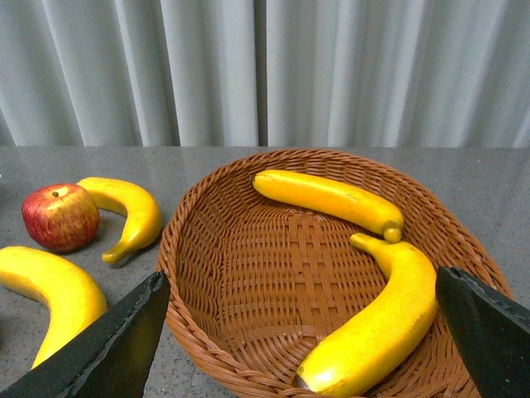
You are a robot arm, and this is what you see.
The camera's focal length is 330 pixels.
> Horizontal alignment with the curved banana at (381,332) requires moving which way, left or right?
right
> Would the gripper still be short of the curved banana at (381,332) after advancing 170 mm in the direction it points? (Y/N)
N
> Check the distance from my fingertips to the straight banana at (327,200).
around 286 mm
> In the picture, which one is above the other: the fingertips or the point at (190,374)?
the fingertips
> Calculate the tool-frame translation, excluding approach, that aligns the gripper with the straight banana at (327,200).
62 mm right and 117 mm down
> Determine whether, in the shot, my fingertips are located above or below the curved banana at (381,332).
above
